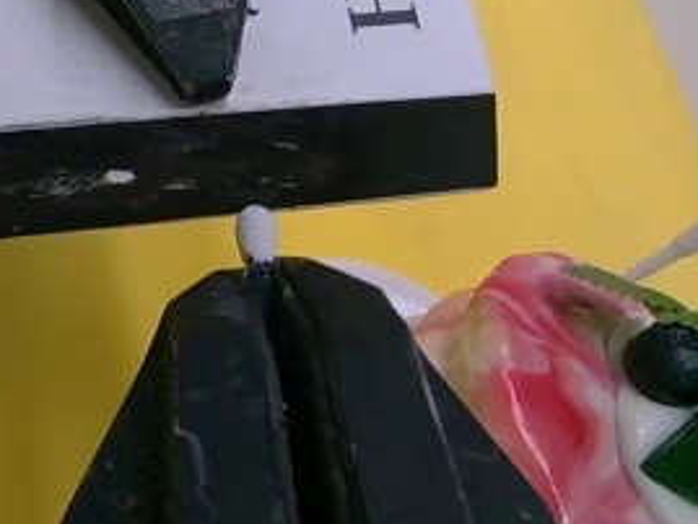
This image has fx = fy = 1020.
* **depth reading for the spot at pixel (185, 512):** 6 cm.
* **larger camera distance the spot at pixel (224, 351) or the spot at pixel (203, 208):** The spot at pixel (203, 208).
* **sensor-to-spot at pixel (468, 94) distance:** 12 cm.
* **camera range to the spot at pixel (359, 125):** 11 cm.
